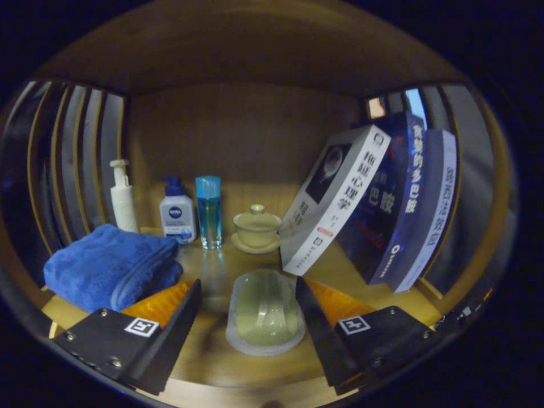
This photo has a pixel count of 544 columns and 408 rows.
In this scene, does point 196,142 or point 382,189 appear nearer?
point 382,189

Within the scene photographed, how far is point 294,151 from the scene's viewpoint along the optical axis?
0.35 m

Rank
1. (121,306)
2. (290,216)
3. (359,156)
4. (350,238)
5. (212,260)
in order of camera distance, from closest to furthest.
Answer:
1. (121,306)
2. (359,156)
3. (212,260)
4. (350,238)
5. (290,216)

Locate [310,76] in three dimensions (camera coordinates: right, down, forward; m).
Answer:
(0.080, -0.271, 0.261)

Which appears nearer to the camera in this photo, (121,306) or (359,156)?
(121,306)

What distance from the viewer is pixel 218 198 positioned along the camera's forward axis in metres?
0.29

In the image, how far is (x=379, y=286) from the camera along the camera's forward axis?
0.21 meters

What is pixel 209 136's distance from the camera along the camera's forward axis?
1.068 feet

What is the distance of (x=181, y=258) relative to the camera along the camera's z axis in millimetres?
267

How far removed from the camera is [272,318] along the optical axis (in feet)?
0.38

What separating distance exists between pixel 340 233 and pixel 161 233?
378 millimetres

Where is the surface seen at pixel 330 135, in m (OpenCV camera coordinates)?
(0.126, -0.163, 0.352)

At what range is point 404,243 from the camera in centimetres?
18.8

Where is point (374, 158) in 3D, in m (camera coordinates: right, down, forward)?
(0.123, -0.062, 0.190)

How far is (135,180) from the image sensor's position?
0.33 m

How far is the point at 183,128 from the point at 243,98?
5.43 inches

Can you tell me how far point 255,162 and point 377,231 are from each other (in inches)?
10.11

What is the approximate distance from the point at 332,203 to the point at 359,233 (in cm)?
10.9

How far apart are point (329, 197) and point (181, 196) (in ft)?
0.79

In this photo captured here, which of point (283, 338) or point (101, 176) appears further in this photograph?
point (101, 176)

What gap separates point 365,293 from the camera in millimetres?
201

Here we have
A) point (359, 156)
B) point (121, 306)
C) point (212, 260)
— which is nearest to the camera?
point (121, 306)

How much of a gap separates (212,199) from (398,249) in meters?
0.28
